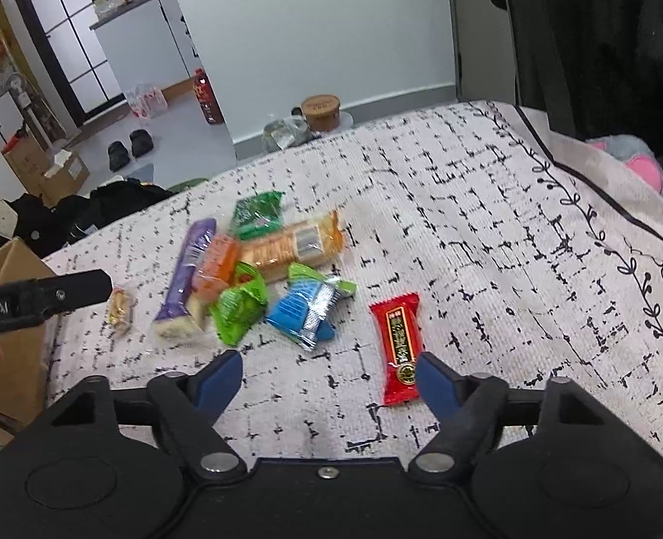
between the bedspread at pixel <491, 240> and the red packet at pixel <398, 348> which is further from camera I think the bedspread.
What's the distance to the spot at pixel <563, 312> from the camera position (inches)? No need to be exact. About 8 inches.
the camera and the spot at pixel <444, 7> less than 60 inches apart? (Y/N) Y
